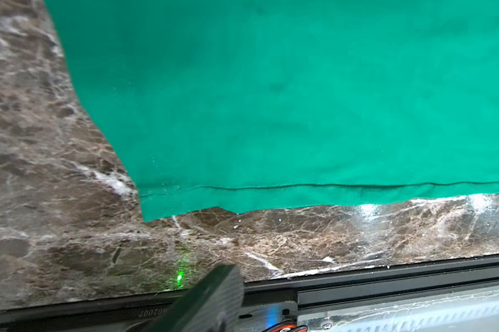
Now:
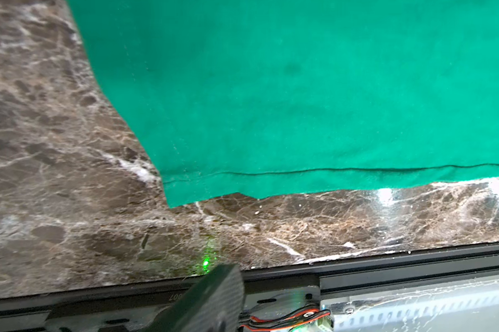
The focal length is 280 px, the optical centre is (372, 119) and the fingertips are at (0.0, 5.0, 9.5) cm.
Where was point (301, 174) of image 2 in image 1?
[282, 189]
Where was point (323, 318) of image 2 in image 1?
out of view
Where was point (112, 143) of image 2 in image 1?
[88, 155]
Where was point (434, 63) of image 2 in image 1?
[415, 87]
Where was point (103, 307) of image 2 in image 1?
[66, 325]
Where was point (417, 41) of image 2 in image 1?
[398, 66]
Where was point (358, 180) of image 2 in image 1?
[339, 195]
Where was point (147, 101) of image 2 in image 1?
[128, 114]
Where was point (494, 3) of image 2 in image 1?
[470, 34]
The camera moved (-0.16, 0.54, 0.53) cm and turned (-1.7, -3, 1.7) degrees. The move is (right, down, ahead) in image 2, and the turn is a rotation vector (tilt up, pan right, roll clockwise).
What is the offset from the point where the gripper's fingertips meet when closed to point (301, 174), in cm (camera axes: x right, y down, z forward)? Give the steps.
Same point in image 1: (282, 189)
Lens distortion: small
Without the rotation = (282, 189) rotated by (1.7, 3, -1.7) degrees = (300, 182)
Parallax in y = 182 - 174 = 8 px, too small to triangulate
Estimated depth: about 17.9 cm
Right of the camera: about -4.5 cm
Down from the camera: about 3.3 cm
Offset = (right, down, depth) - fingertips = (-4.5, 3.3, 17.9) - (0.0, 5.0, 9.5) = (-4.5, -1.7, 8.4) cm
Between the fingers? no
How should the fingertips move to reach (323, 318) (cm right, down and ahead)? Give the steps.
Same point in image 1: out of view, so can't triangulate
Estimated depth: about 25.0 cm
Right of the camera: about -4.3 cm
Down from the camera: about 16.7 cm
Offset = (right, down, depth) - fingertips = (-4.3, 16.7, 25.0) - (0.0, 5.0, 9.5) = (-4.3, 11.7, 15.5) cm
Between the fingers? no
